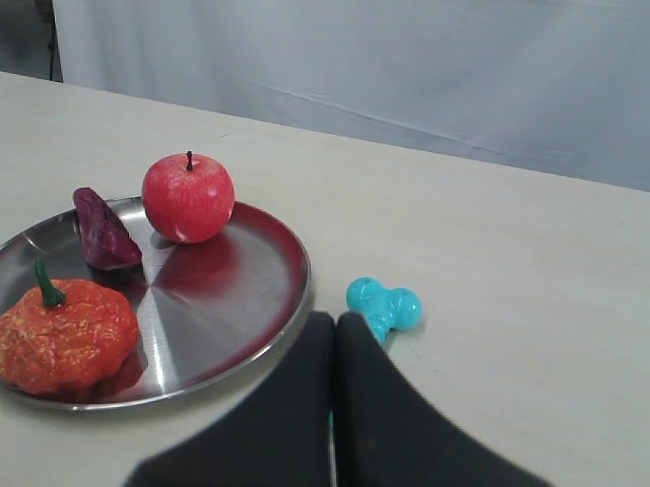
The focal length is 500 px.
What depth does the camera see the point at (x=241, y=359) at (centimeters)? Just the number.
34.5
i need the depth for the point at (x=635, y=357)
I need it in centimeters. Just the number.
37.5
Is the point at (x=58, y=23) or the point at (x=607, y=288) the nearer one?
point at (x=607, y=288)
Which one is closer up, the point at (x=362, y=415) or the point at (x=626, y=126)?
point at (x=362, y=415)
